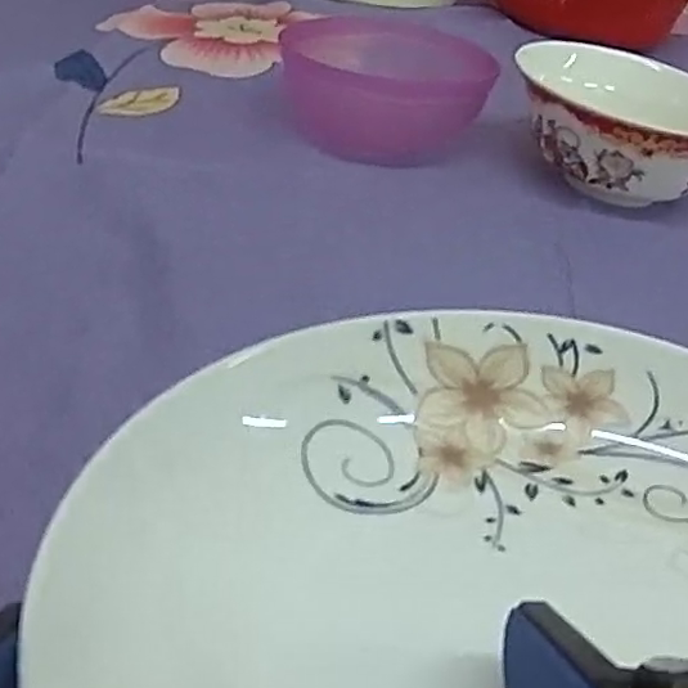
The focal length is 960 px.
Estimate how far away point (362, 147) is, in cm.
40.2
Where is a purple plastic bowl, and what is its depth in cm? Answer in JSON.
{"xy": [383, 91], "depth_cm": 38.1}
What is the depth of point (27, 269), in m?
0.307
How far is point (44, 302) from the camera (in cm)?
29.2
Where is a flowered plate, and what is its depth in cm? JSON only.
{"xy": [277, 585], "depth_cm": 17.6}
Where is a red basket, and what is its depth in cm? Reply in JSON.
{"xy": [626, 4], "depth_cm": 61.7}
